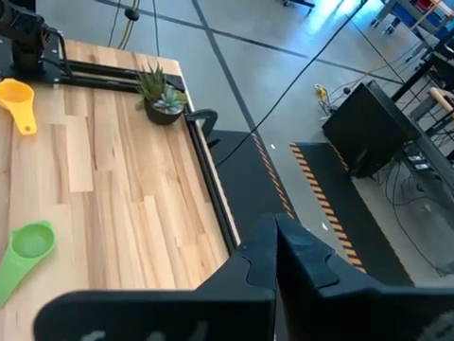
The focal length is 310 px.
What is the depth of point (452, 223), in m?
2.545
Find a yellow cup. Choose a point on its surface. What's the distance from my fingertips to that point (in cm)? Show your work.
Where the fingertips would meet: pixel (277, 225), depth ≈ 10.9 cm
Yellow cup: pixel (13, 98), depth ≈ 64.2 cm
Forward = object depth − fingertip depth = 64.2 − 10.9 = 53.3 cm
Right of the fingertips ≈ -50.1 cm
Down from the fingertips ≈ -17.2 cm
Distance = √(forward² + right² + down²) = √(53.3² + (-50.1)² + (-17.2)²) = 75.1 cm
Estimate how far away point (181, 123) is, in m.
0.851
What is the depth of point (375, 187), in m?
2.693
